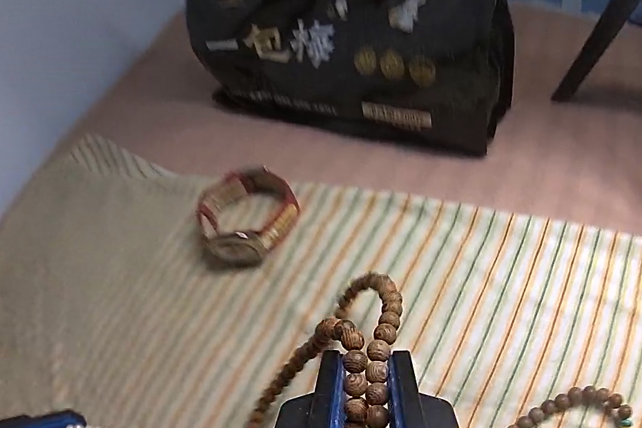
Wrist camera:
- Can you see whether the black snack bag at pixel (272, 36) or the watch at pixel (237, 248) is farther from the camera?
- The black snack bag.
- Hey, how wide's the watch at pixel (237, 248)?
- 0.060 metres.
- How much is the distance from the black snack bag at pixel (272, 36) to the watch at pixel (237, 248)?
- 0.152 metres.
